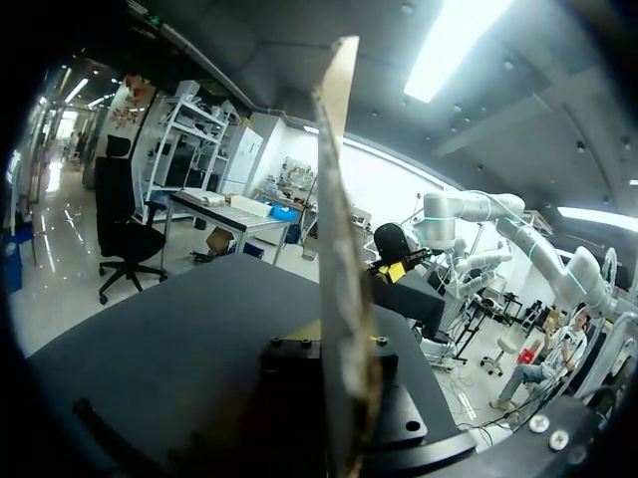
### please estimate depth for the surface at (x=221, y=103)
It's about 2585 millimetres away.

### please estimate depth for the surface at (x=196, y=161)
It's about 2682 millimetres away.

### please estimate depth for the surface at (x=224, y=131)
It's about 2755 millimetres away.

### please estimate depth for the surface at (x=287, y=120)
It's about 4147 millimetres away.

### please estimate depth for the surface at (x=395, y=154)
It's about 4119 millimetres away.

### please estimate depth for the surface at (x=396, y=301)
It's about 1188 millimetres away.

